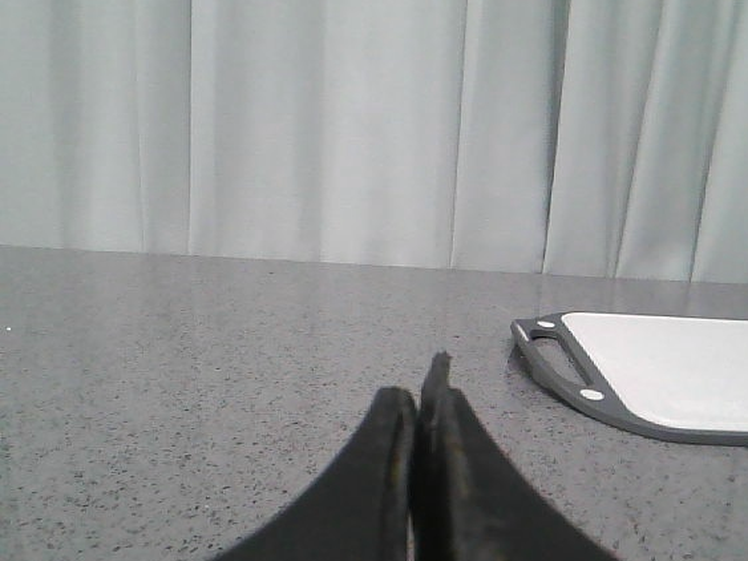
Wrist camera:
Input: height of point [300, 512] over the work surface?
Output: Its height is 14 centimeters.
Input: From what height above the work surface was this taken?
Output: It's 18 centimeters up.
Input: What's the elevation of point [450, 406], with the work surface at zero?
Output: Its height is 13 centimeters.
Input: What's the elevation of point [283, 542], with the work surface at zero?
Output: It's 14 centimeters up.
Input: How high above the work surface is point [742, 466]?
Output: It's 0 centimeters up.
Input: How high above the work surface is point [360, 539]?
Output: Its height is 14 centimeters.
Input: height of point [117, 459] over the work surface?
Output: Its height is 0 centimeters.
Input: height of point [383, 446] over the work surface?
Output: It's 13 centimeters up.
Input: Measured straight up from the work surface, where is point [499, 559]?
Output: It's 14 centimeters up.
